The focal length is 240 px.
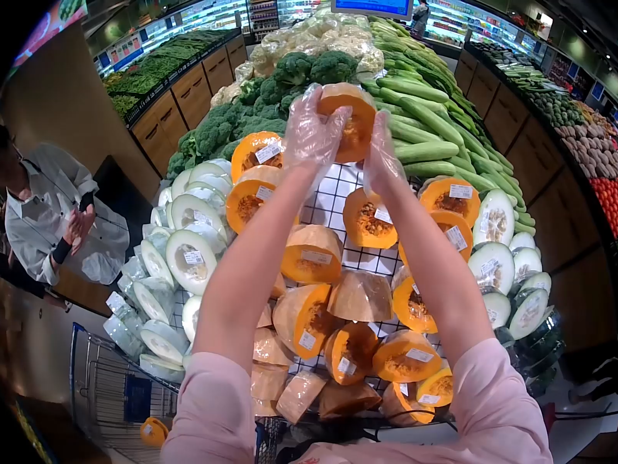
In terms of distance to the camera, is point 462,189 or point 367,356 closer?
point 462,189

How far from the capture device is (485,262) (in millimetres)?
461

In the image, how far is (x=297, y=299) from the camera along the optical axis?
456 mm

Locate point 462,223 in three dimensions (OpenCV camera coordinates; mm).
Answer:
(327, -21, 432)

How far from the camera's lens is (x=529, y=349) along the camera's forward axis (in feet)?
1.401

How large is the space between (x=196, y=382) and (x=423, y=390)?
53.6 cm

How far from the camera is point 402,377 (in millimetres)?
475

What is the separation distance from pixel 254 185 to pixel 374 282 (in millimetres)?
308

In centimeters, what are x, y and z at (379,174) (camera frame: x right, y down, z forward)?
(11.2, -9.4, 36.6)

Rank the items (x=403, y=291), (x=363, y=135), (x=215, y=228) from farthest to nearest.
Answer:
(x=215, y=228)
(x=403, y=291)
(x=363, y=135)

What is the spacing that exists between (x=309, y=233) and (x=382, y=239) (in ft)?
0.559

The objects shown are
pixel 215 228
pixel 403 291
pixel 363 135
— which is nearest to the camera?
pixel 363 135

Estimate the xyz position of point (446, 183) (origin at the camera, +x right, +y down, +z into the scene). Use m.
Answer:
(0.305, -0.111, 0.461)

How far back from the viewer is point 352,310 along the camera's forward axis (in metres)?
0.432

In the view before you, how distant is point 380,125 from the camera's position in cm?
36.5

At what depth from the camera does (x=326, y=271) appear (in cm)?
49.7

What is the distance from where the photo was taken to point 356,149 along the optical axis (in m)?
0.445

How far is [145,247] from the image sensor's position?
1.970 ft

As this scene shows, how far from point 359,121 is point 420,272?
0.289 m

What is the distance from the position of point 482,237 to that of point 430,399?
453 mm

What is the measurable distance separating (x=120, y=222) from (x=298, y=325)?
41.04 inches

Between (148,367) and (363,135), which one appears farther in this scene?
(148,367)
